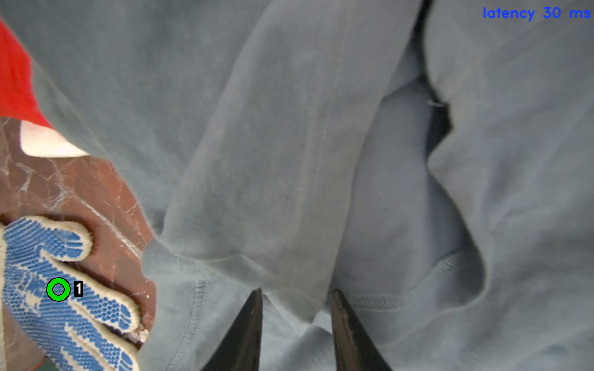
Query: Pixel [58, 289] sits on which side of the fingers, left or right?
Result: Aligning the TCP with pixel [58, 289] requires a shift to the left.
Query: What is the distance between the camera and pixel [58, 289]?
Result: From the look of it, pixel [58, 289] is 188 mm from the camera.
